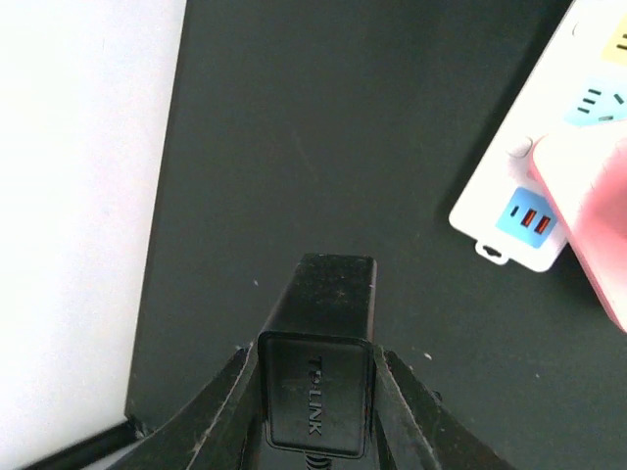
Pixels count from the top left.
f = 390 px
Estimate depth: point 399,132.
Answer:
13.8 inches.
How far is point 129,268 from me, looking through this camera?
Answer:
21.7 inches.
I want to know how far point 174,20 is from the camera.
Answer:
19.9 inches.
